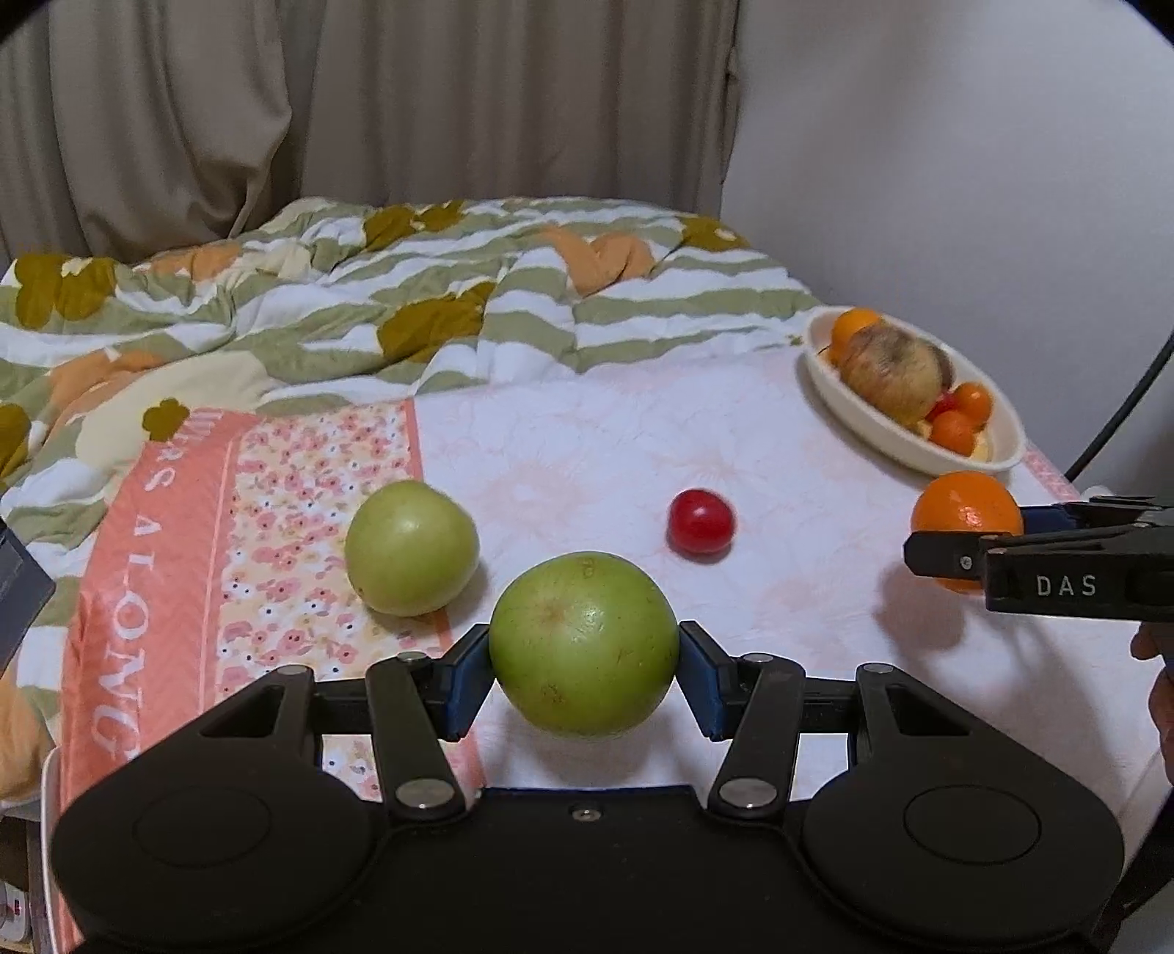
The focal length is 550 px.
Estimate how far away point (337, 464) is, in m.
0.275
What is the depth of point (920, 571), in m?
0.182
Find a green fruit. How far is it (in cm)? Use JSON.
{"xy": [585, 643], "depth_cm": 12.3}
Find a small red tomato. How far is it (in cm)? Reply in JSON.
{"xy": [698, 514], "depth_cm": 24.7}
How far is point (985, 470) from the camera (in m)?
0.283
